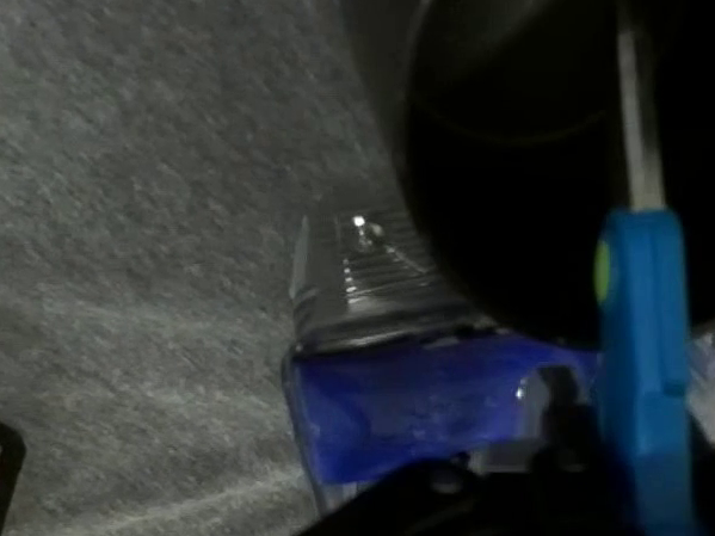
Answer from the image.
- How far is the point at x=49, y=326 from me, looking through this camera (cm)? Roughly is fine. Leave out the unit.
= 26
- Under 10cm from the camera, the point at x=327, y=161? True or false?
= false
- Find the distance between the point at x=537, y=134 and the camera. Give it in cm. Roughly is fine. Leave out the unit.
= 21
- Which is nearer to us in this shot, the point at x=156, y=10 or the point at x=150, y=345?
= point at x=156, y=10
- Depth reading at the point at x=526, y=85 (cm)? Roughly is fine. Leave out the unit.
= 20
- What depth would a depth sensor at the camera report for the point at x=254, y=486 (cm)? Roughly is fine. Leave out the unit.
= 30
- How much is the distance from the point at x=254, y=486 to the point at x=156, y=10 (cm)? Roughly is fine. Leave out the unit.
= 16
